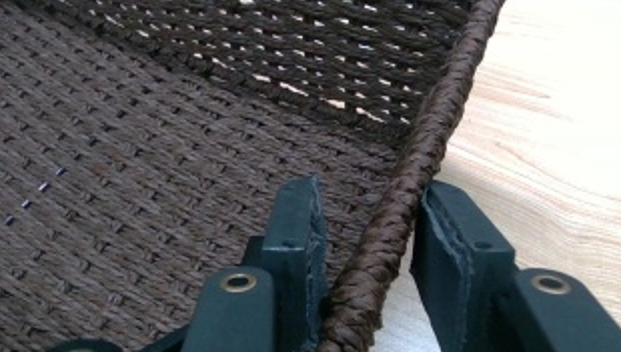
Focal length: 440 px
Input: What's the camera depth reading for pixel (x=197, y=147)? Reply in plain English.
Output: The camera sees pixel (x=197, y=147) at a depth of 24.5cm.
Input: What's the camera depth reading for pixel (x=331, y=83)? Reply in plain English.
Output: The camera sees pixel (x=331, y=83) at a depth of 23.6cm.
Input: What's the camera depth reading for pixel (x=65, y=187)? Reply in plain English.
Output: The camera sees pixel (x=65, y=187) at a depth of 23.3cm.
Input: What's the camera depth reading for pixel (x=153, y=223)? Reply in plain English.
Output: The camera sees pixel (x=153, y=223) at a depth of 21.7cm.
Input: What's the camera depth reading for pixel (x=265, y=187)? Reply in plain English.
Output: The camera sees pixel (x=265, y=187) at a depth of 22.6cm.
